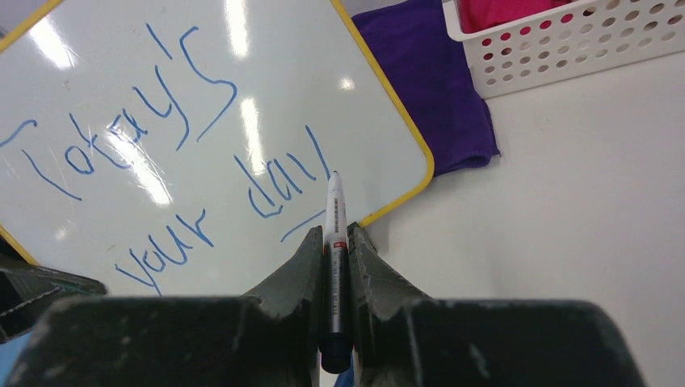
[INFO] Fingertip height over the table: 15.4 centimetres
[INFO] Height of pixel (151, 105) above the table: 16.8 centimetres
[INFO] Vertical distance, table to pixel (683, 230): 0.0 centimetres
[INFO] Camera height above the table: 27.4 centimetres
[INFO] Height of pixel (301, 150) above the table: 9.4 centimetres
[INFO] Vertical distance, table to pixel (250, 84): 14.6 centimetres
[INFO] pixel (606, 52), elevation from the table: 2.1 centimetres
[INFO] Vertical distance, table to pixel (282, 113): 12.0 centimetres
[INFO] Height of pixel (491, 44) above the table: 6.6 centimetres
